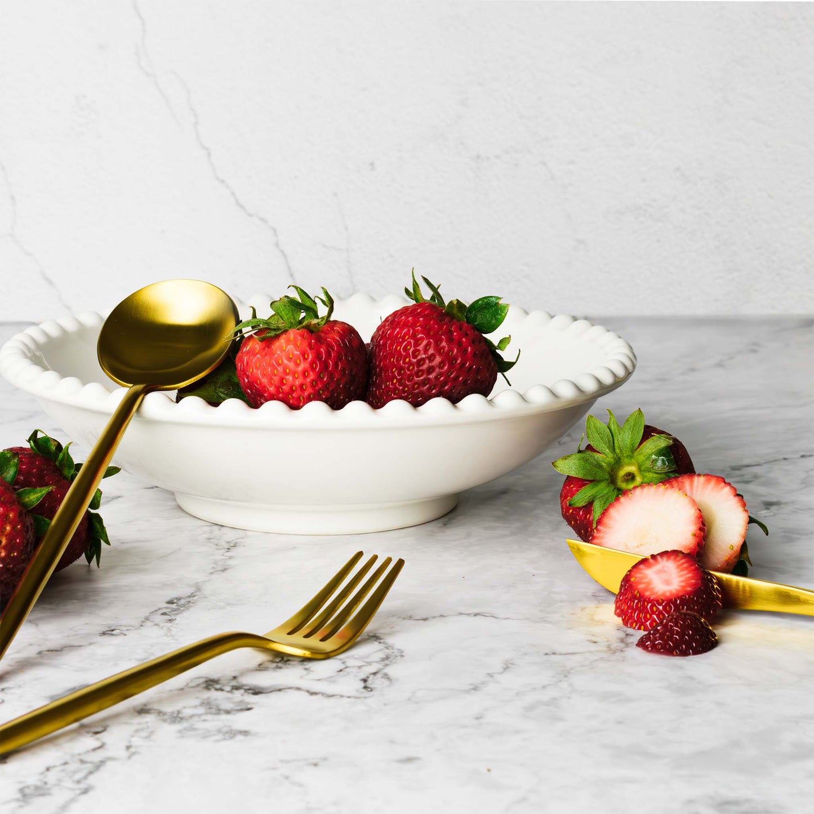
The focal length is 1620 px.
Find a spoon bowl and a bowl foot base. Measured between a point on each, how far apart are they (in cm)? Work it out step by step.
Spoon bowl: pixel (168, 334), depth ~ 54.3 cm
Bowl foot base: pixel (316, 514), depth ~ 51.6 cm
Difference in the image plane ~ 7.8 cm
Depth difference = 54.3 - 51.6 = 2.7 cm
Straight-line distance = sqrt(difference in the image plane**2 + depth difference**2) = sqrt(7.8**2 + 2.7**2) = 8.3 cm
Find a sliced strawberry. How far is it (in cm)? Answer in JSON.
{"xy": [614, 466], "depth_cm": 49.3}
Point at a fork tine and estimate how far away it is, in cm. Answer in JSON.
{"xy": [321, 596], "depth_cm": 45.4}
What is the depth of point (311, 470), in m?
0.485
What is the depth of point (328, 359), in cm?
49.9
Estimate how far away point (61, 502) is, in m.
0.463
